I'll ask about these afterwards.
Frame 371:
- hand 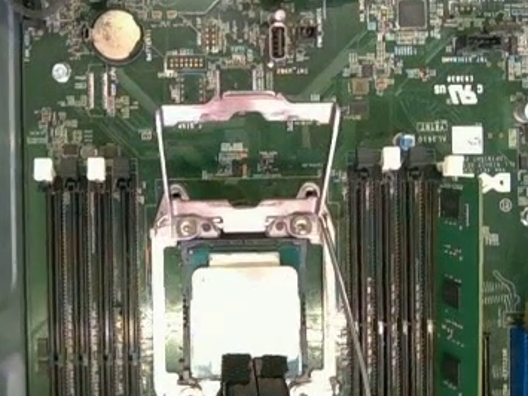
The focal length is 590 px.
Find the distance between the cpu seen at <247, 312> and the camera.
around 24.1 cm
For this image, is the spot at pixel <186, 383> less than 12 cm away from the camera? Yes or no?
no
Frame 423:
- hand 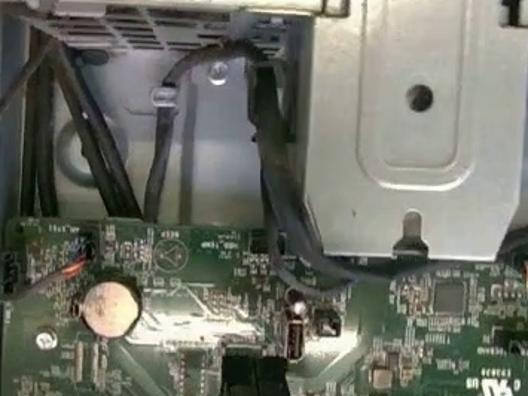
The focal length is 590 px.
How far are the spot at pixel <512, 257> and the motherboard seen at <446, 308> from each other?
around 3.0 cm
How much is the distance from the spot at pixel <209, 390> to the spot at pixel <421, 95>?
around 13.9 cm
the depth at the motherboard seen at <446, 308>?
around 22.5 cm
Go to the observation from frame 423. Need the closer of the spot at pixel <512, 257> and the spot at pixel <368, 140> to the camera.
the spot at pixel <368, 140>
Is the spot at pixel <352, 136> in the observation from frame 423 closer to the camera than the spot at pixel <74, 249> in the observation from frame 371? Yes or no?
yes
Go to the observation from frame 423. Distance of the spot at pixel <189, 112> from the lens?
around 22.2 cm
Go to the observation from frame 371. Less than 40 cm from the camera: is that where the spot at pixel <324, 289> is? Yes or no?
yes
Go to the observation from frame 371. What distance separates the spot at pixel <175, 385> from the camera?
around 24.7 cm
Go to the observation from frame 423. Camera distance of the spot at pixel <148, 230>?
around 21.3 cm
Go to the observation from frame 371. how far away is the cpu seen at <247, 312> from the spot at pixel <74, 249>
around 7.5 cm
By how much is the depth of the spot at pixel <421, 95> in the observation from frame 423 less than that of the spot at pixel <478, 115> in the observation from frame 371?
11.9 cm
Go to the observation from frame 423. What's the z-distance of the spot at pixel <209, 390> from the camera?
around 22.1 cm
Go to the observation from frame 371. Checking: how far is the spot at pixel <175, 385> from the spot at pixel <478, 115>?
around 16.8 cm
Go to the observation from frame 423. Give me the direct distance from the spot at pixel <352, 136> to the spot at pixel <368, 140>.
around 0.3 cm
